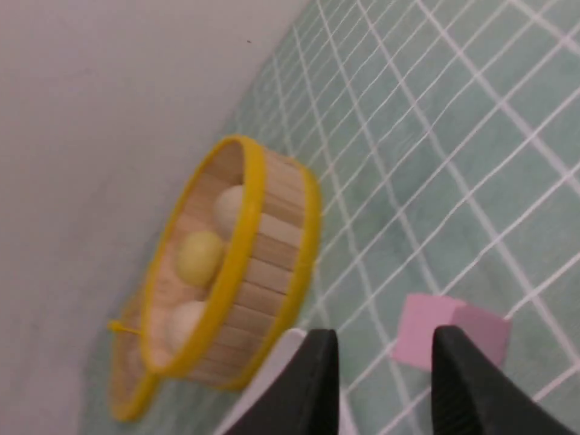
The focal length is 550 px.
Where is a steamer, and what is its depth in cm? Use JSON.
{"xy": [264, 254], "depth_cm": 41.3}
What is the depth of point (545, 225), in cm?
25.7
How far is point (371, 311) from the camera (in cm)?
34.6
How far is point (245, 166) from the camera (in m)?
0.436
